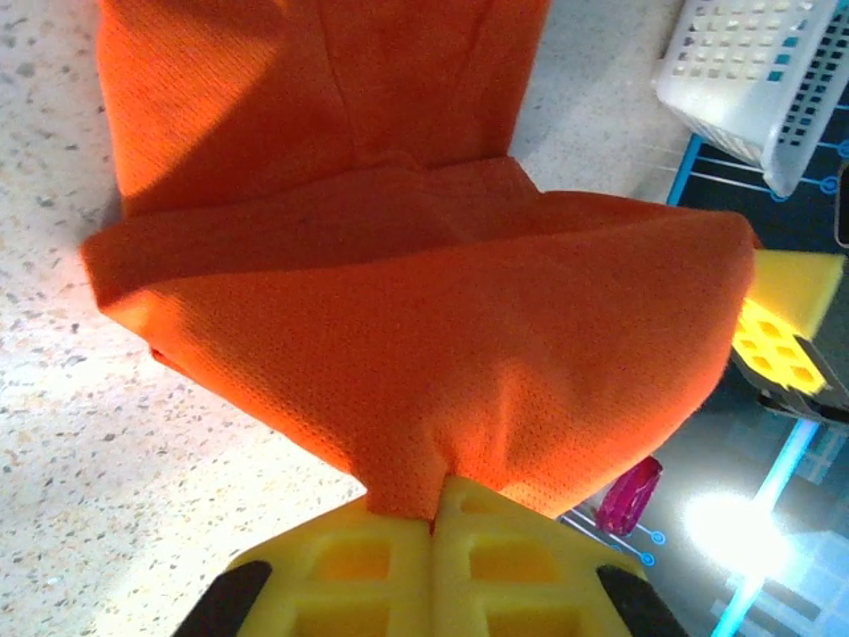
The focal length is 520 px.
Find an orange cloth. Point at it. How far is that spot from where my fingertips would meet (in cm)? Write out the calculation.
Where the fingertips would meet: pixel (431, 507), depth ≈ 9.3 cm
Orange cloth: pixel (334, 251), depth ≈ 17.5 cm
Ahead = object depth - fingertip depth = 17.5 - 9.3 = 8.2 cm
Right of the fingertips ≈ -3.2 cm
Down from the fingertips ≈ -5.7 cm
Total distance = √(ahead² + right² + down²) = √(8.2² + (-3.2)² + (-5.7)²) = 10.5 cm
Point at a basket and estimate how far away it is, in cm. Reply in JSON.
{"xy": [752, 73], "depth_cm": 35.2}
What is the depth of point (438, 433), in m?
0.087
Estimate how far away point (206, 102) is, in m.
0.151
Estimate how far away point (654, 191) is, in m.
0.521
